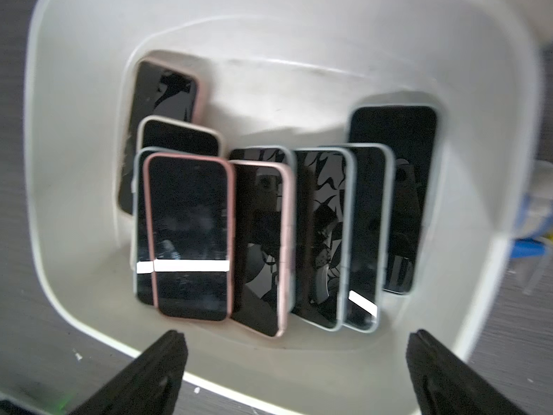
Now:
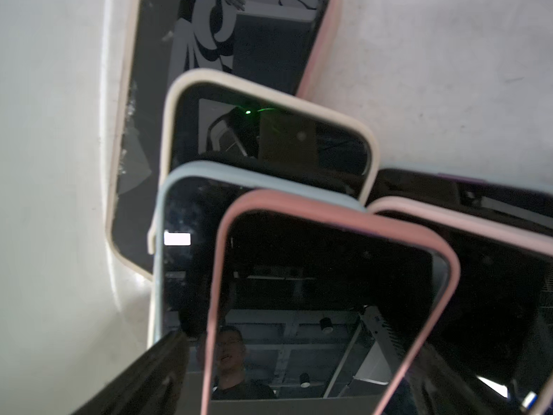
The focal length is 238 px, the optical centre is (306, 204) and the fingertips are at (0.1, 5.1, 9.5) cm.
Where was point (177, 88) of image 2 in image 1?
[142, 123]
